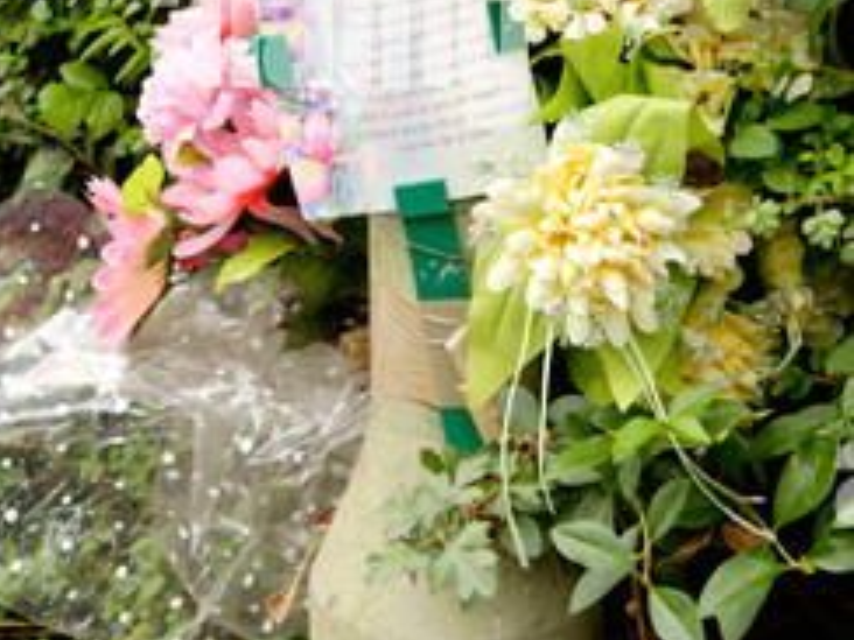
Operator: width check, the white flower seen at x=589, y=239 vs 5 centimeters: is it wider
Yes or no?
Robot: Yes
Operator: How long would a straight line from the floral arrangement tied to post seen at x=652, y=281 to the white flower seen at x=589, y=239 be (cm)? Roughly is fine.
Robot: 3
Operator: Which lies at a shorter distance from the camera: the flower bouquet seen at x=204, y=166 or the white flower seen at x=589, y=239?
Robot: white flower
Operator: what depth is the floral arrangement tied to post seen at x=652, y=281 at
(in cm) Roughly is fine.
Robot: 101
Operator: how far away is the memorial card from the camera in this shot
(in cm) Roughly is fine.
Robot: 110
